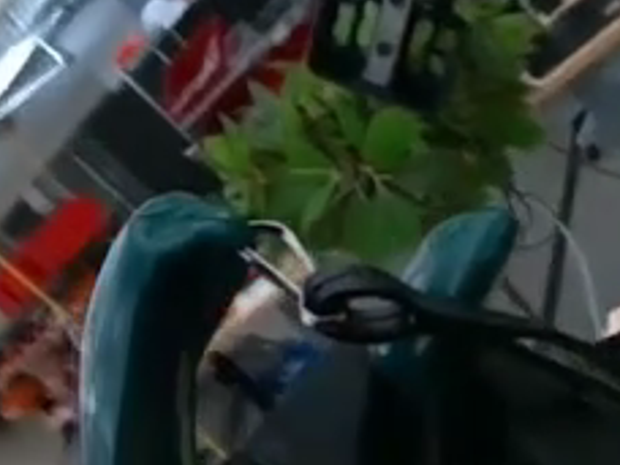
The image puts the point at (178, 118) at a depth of 527 centimetres.
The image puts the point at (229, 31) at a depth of 512 centimetres.
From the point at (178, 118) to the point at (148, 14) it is 63 centimetres.
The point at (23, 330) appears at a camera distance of 313 centimetres.
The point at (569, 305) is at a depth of 277 centimetres.
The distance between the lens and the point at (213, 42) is 511 centimetres.
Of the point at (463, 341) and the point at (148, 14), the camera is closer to the point at (463, 341).
